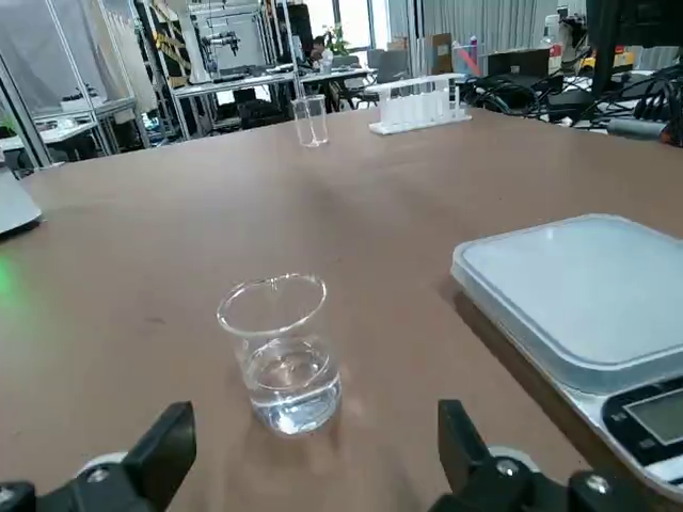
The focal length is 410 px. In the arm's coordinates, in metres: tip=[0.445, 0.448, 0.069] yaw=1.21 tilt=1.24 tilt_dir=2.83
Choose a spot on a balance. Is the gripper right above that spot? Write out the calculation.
Balance: at (582, 292)
Going straight down, the gripper lands at: (343, 510)
Offset right in the picture: about 0.147 m
Offset up in the picture: about 0.092 m
Picture right, in the arm's axes = (cos(yaw), sin(yaw)) = (cos(1.21), sin(1.21)) = (0.353, 0.936)
Picture up, in the arm's axes = (-sin(yaw), cos(yaw)) = (-0.936, 0.353)
Move = offset right * picture right + offset up * picture up = 0.147 * (0.353, 0.936) + 0.092 * (-0.936, 0.353) = (-0.034, 0.170) m
Target = tip + move = (0.445, 0.448) + (-0.034, 0.170) = (0.411, 0.618) m
Length of the move = sqrt((-0.034)^2 + 0.170^2) = 0.173 m
Lined up (within 0.02 m)? 0.173 >= 0.02, so no
